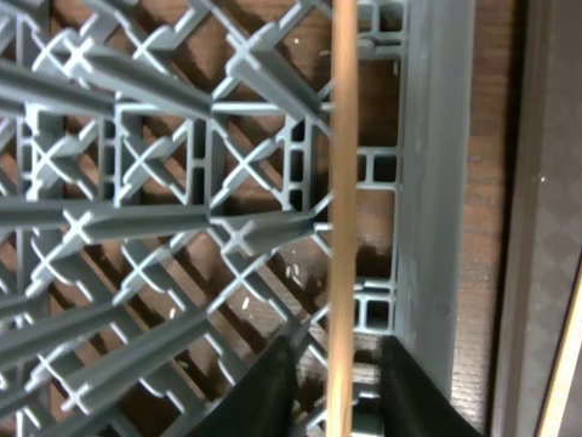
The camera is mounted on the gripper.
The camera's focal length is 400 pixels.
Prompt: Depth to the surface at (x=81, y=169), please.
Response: 21.5 centimetres.

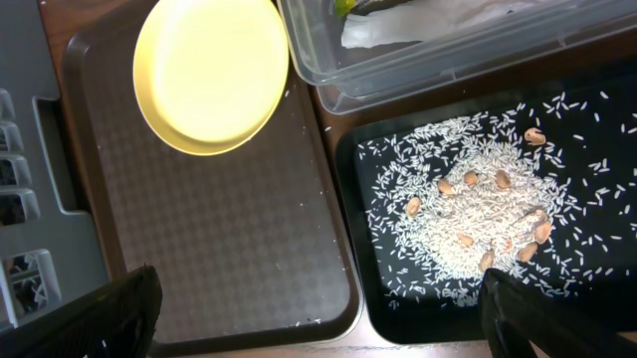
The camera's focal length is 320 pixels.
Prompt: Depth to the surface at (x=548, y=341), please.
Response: 6.8 centimetres.

